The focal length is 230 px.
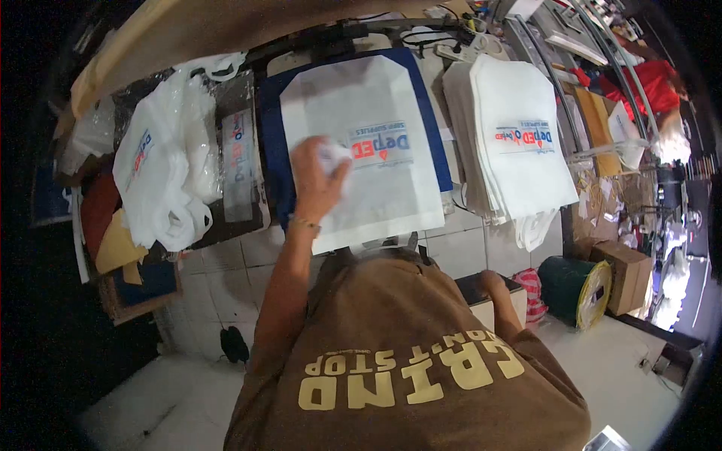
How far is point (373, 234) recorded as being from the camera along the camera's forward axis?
0.48 metres

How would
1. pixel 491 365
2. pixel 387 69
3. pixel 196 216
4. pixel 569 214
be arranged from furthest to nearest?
pixel 569 214
pixel 196 216
pixel 387 69
pixel 491 365

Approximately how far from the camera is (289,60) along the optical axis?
54.8cm

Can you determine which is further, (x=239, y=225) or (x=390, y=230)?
(x=239, y=225)

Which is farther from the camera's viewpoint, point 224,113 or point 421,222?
point 224,113

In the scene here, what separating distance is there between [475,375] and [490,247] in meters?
1.35

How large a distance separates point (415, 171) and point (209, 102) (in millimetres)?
659

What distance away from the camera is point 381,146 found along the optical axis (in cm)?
45.8

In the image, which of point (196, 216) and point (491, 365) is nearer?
point (491, 365)

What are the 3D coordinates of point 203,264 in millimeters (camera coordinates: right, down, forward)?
(-1143, 257, 1230)

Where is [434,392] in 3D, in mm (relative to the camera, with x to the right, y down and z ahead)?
(58, 159, 174)

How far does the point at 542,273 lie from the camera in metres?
1.24

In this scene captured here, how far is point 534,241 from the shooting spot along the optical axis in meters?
0.56

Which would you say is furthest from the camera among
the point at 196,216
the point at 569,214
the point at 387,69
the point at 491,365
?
the point at 569,214

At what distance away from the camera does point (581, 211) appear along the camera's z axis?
1.36 metres

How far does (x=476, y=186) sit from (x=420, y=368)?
469mm

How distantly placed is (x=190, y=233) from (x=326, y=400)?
0.50 meters

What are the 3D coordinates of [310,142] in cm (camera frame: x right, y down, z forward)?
(-11.4, -15.0, 38.3)

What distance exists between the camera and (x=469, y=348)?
223 mm

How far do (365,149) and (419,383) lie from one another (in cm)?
41.7

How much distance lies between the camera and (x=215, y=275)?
1267 millimetres

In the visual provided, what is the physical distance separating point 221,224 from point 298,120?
38.2 cm

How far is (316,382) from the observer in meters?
0.20
